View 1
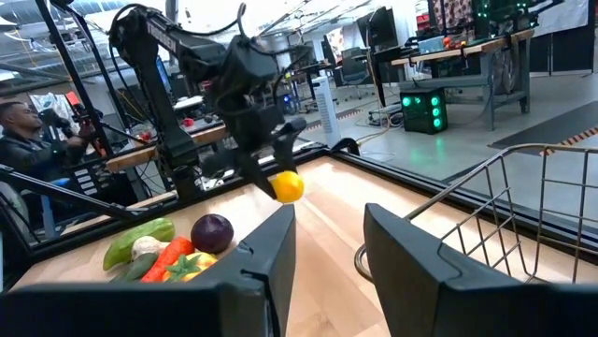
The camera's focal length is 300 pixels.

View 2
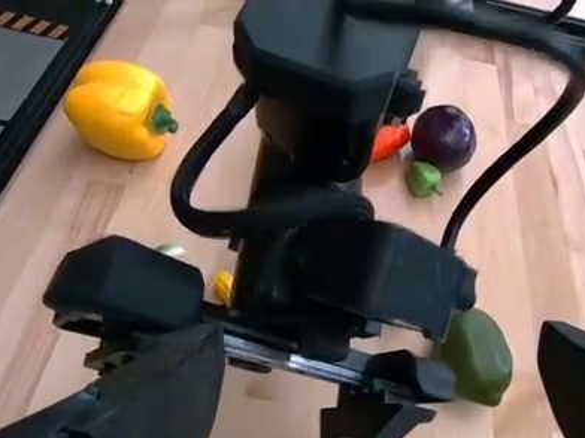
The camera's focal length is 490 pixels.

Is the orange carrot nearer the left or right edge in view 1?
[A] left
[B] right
[A] left

